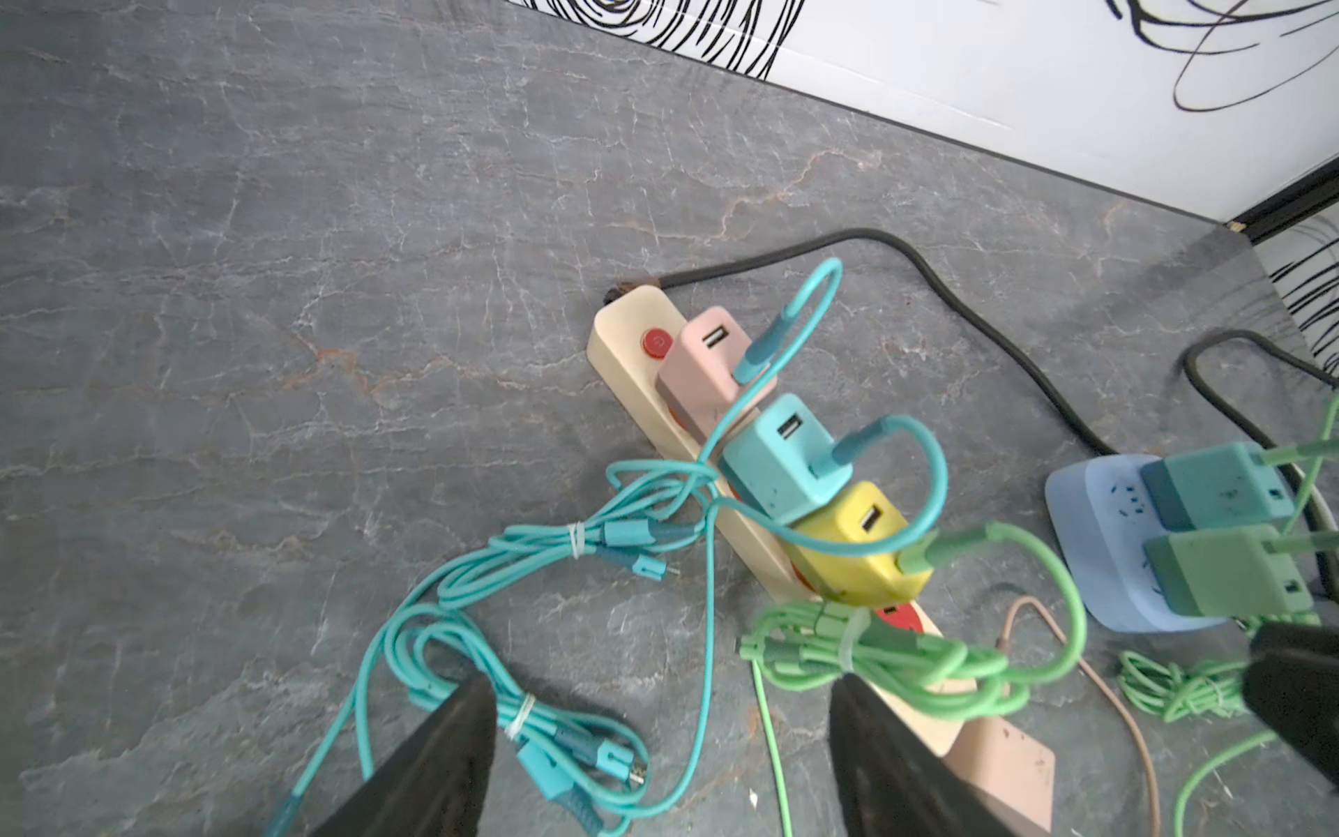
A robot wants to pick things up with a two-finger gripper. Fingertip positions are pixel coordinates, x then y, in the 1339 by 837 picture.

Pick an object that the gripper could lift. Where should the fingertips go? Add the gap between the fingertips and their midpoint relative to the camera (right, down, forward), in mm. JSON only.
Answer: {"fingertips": [[717, 255], [803, 391]], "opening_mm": 57, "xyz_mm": [34, -34, 168]}

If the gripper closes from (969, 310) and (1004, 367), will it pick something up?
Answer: No

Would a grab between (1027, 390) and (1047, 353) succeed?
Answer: No

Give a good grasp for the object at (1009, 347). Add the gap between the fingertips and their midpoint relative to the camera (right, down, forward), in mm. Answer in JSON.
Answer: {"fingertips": [[962, 345], [994, 316]], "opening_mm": 49, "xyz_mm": [235, -65, 350]}

